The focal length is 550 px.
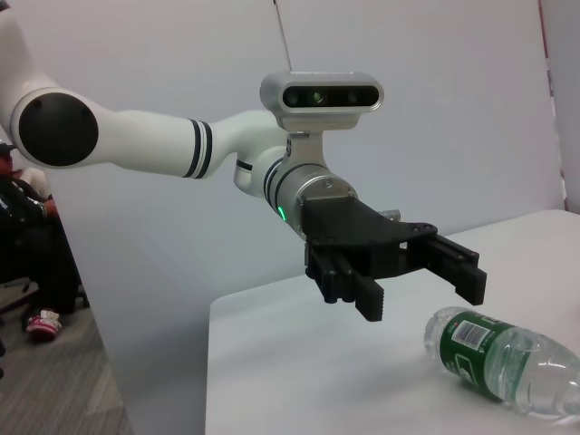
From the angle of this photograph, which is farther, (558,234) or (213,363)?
(558,234)

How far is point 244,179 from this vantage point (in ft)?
1.857

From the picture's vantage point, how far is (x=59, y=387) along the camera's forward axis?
6.752 ft

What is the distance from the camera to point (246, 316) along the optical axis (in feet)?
2.566

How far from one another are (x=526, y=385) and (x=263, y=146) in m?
0.316

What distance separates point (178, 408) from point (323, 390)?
0.496m

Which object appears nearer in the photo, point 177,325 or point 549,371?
point 549,371

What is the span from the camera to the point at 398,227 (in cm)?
39.4

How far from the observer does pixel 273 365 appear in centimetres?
61.9

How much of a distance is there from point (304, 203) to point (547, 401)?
0.235 metres

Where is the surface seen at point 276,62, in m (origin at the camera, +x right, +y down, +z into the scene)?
(-0.029, -0.239, 0.840)

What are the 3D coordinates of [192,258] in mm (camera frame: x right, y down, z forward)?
(-169, 65, 894)

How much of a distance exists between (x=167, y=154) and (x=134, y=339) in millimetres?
501

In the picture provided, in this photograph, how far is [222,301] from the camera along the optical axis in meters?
0.868

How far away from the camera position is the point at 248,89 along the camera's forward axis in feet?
2.772

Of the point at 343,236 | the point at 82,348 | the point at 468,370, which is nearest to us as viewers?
the point at 343,236

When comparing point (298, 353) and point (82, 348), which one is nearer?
point (298, 353)

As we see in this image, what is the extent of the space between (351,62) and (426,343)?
496 millimetres

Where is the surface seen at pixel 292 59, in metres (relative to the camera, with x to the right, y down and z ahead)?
(-0.006, -0.245, 0.846)

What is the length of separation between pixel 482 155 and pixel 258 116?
1.618 ft

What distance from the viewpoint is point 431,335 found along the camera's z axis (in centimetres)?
50.4

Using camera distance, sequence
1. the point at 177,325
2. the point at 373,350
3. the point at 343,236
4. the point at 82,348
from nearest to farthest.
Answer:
the point at 343,236
the point at 373,350
the point at 177,325
the point at 82,348

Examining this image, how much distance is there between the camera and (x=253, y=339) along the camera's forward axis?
70.0 cm
